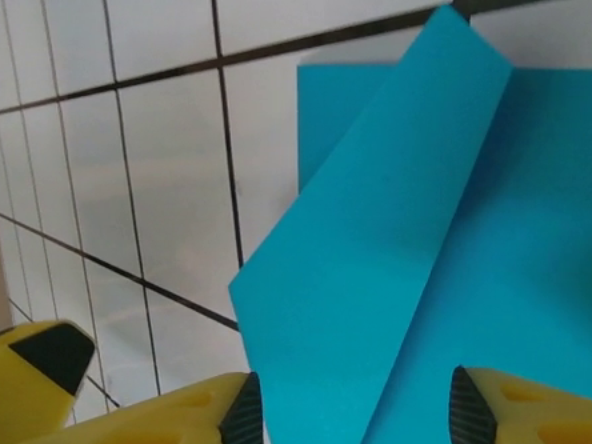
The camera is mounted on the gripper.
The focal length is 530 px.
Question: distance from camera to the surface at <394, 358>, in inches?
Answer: ~5.1 inches

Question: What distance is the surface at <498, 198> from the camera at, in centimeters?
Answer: ~10.9 centimeters

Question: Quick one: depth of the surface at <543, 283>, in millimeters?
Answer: ~104 millimeters

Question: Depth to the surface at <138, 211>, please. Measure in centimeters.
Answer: ~27.0 centimeters

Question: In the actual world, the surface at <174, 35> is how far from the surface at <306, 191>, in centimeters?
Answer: ~11.7 centimeters

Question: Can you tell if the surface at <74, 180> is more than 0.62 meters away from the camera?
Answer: no

